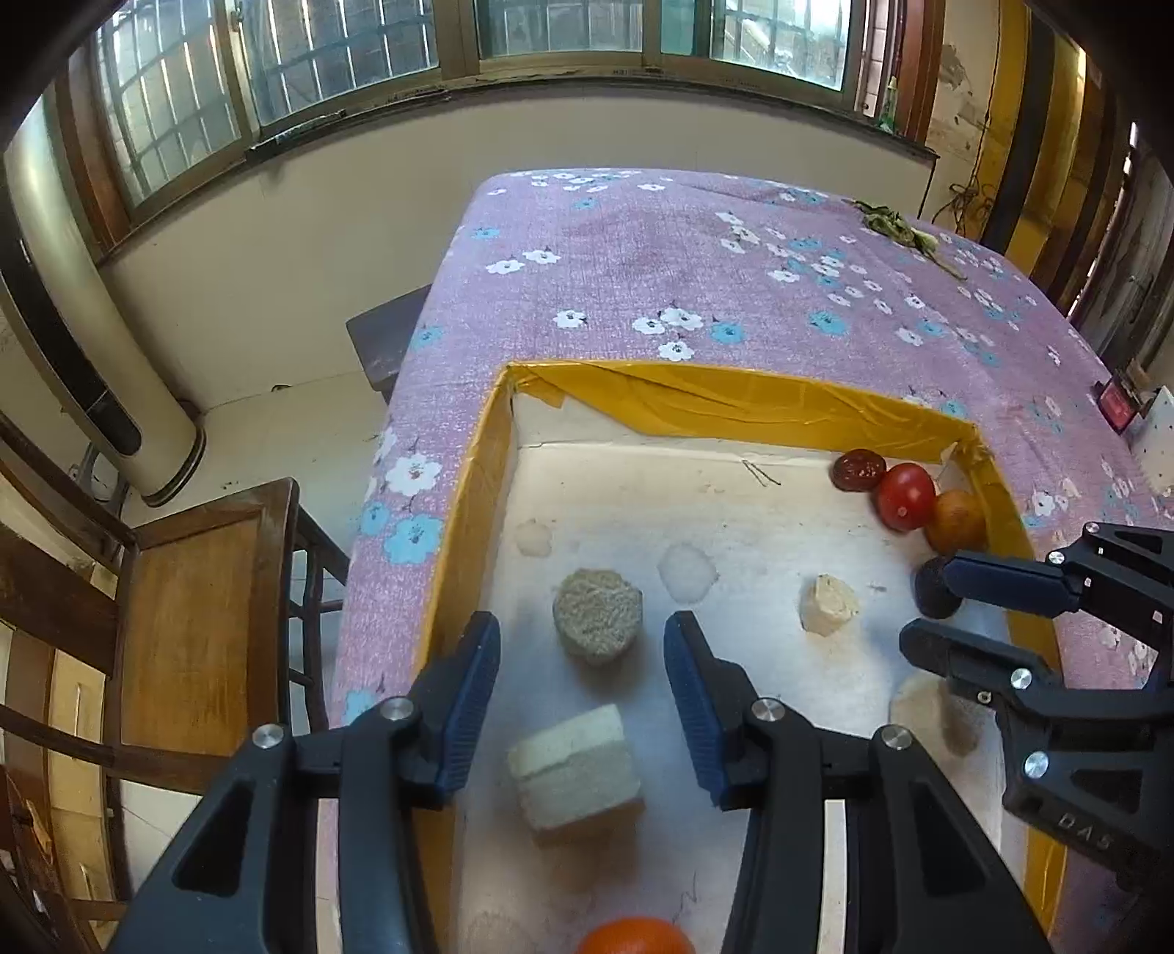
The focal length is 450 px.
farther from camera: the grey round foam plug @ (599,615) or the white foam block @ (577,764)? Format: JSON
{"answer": "grey round foam plug"}
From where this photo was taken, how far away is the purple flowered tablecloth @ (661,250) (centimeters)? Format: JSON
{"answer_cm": 30.3}
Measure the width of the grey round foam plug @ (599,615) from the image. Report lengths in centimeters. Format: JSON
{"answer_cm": 2.8}
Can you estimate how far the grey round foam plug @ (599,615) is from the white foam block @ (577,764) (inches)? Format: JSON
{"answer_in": 1.9}
